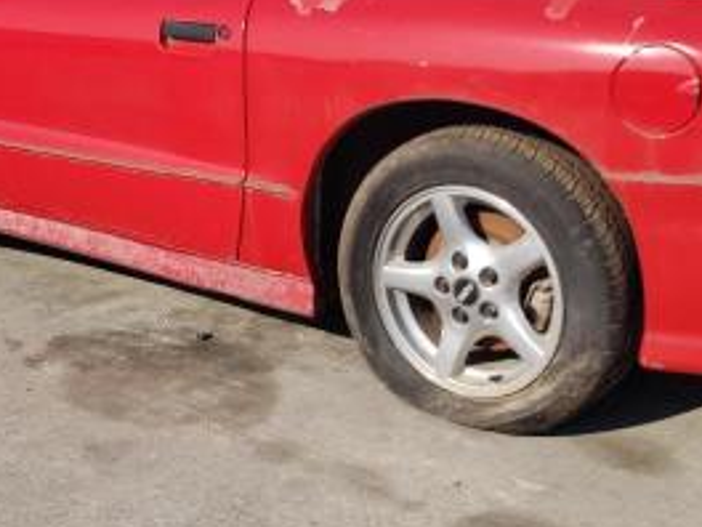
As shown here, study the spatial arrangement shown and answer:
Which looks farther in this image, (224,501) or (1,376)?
(1,376)

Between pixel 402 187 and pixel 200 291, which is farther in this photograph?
pixel 200 291

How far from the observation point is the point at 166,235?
130 inches

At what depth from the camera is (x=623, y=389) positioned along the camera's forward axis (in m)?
3.15

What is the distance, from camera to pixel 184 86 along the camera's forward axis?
10.3 ft

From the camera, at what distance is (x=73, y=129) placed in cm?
339

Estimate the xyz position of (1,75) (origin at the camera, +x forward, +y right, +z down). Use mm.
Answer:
(3513, -923, -495)

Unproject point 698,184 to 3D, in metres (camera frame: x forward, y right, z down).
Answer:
(2.51, 0.65, -0.15)

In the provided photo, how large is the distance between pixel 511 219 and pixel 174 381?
922mm

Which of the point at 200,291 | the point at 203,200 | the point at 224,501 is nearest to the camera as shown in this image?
the point at 224,501

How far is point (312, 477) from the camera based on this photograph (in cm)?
274

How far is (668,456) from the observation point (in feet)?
9.24

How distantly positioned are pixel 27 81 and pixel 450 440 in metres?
1.46

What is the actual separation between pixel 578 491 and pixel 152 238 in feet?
4.13

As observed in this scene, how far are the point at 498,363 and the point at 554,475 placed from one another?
320 millimetres

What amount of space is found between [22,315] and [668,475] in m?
1.77

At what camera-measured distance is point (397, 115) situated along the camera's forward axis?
293 centimetres

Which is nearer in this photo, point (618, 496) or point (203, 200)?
point (618, 496)

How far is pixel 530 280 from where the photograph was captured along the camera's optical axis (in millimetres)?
2819

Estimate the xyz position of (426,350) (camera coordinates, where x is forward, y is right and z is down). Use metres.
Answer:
(2.98, 0.17, 0.19)

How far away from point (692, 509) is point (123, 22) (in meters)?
1.72

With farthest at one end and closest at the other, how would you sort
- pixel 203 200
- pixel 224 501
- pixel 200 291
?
pixel 200 291
pixel 203 200
pixel 224 501

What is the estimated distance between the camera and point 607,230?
2628mm
